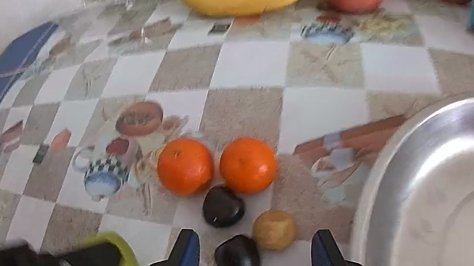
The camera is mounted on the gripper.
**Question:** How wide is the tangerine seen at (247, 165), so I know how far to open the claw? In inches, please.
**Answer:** I'd say 1.4 in.

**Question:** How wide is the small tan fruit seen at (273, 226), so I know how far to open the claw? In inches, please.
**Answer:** I'd say 1.0 in.

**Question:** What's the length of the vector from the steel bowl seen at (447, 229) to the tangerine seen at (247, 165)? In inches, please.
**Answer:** ~5.3 in

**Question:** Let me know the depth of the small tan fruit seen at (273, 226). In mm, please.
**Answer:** I'd estimate 164 mm.

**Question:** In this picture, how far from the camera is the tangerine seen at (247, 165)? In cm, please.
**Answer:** I'd say 17.9 cm.

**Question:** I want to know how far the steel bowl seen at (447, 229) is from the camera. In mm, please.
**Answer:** Maybe 158 mm.

